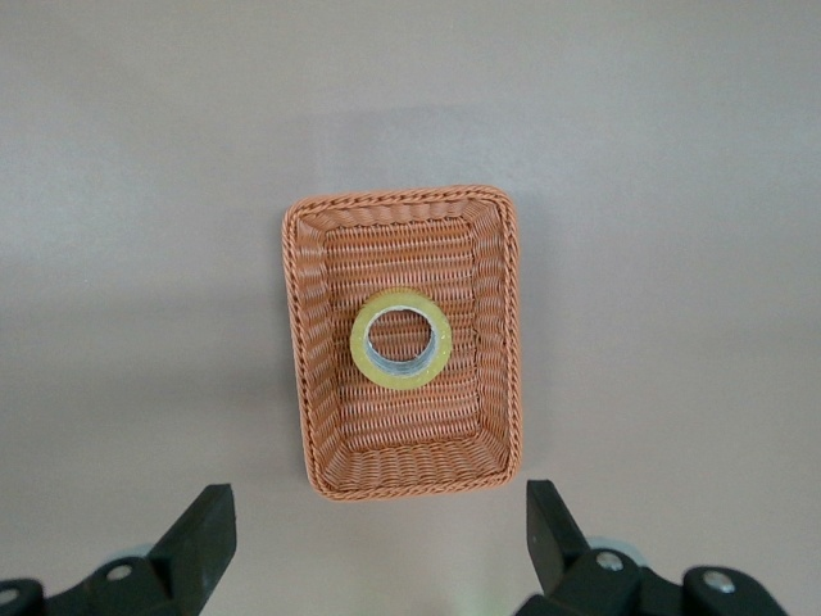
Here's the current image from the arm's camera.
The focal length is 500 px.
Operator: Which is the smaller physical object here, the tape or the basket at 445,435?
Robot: The tape
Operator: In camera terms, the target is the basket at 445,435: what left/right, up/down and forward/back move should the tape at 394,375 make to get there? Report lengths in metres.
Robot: 0.06 meters right, then 0.08 meters down, then 0.06 meters forward
